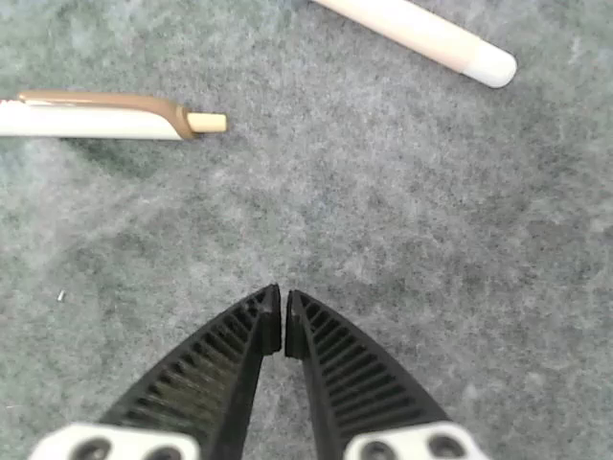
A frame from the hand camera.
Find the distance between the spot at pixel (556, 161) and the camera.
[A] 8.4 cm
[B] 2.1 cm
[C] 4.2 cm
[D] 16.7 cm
[D] 16.7 cm
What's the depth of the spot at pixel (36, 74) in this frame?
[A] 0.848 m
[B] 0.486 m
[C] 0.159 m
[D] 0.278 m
[C] 0.159 m
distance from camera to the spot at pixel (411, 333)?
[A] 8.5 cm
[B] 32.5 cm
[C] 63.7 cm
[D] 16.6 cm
[D] 16.6 cm
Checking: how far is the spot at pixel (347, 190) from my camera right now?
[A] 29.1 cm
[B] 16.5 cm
[B] 16.5 cm
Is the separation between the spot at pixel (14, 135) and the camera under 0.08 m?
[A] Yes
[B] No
[B] No
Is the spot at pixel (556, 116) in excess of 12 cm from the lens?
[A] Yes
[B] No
[A] Yes
